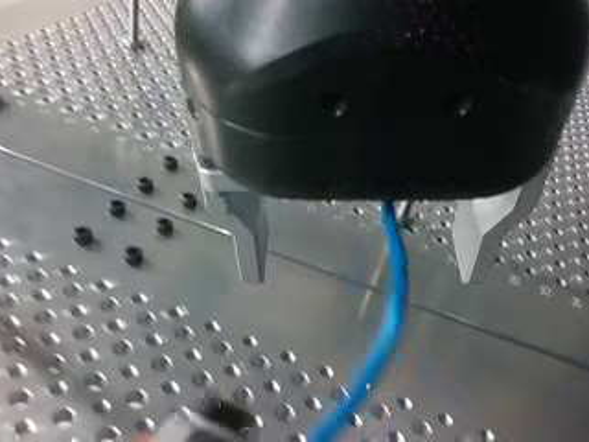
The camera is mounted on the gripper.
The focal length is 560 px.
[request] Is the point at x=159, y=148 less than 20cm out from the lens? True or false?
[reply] false
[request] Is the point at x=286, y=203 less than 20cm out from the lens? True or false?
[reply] false
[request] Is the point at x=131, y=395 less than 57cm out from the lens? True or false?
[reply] true
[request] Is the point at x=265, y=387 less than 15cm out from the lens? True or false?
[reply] false
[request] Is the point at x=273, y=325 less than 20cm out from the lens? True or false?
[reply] false
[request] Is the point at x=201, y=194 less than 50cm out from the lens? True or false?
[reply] true
